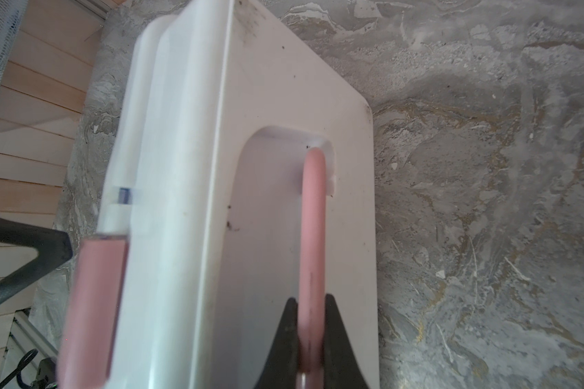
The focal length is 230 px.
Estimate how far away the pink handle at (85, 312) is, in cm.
7.5
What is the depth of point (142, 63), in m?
0.10
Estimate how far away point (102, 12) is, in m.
0.63
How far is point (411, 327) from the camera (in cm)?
17.6
